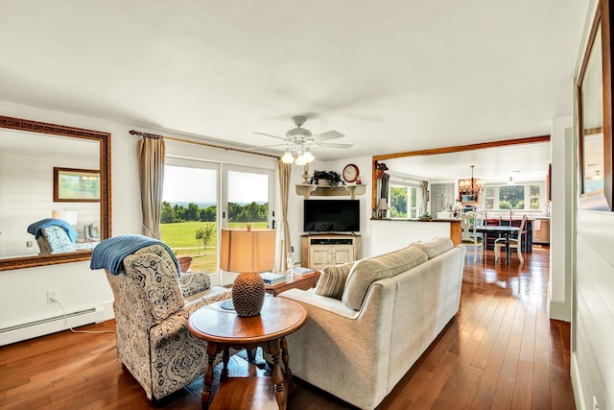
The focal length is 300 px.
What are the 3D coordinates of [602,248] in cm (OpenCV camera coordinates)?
(108, 16, 110)

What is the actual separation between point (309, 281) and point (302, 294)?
3.90ft

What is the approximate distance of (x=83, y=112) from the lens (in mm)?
3191

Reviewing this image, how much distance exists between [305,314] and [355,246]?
158 inches

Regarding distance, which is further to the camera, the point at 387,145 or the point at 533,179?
the point at 533,179

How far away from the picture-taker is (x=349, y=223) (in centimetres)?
596

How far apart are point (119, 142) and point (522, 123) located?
478 centimetres

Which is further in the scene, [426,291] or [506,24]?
[426,291]

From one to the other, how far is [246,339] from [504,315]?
128 inches

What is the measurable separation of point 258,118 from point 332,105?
0.92 metres

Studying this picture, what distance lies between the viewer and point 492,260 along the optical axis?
664 centimetres

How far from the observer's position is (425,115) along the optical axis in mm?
3289

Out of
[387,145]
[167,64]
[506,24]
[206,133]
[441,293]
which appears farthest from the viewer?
[387,145]

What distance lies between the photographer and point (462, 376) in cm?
224

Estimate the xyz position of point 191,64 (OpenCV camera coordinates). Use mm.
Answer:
(-809, -980, 2109)

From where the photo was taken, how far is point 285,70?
2203 mm

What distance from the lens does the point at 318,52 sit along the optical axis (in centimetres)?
194

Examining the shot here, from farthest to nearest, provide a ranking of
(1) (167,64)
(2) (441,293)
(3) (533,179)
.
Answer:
(3) (533,179), (2) (441,293), (1) (167,64)

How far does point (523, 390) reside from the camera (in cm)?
208

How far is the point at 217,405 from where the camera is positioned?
174 centimetres

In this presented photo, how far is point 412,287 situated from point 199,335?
54.8 inches

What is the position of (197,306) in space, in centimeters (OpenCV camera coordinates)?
(-76, 70, 208)

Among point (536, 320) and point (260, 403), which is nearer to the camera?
point (260, 403)
